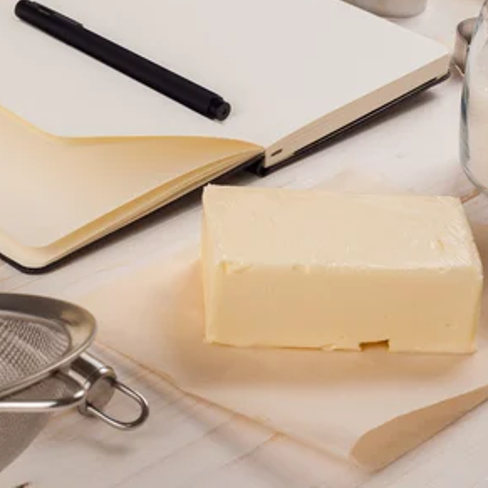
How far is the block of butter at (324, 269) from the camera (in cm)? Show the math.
Opposite edges: (200, 265), (484, 274)
Actual size ~ 13.5 cm
Apparent size = sqrt((484 - 200)**2 + (274 - 265)**2) = 284 px
Focal length ~ 2520 px
Distance = focal length * actual size / apparent size = 2520 * 13.5 / 284 = 119.8 cm
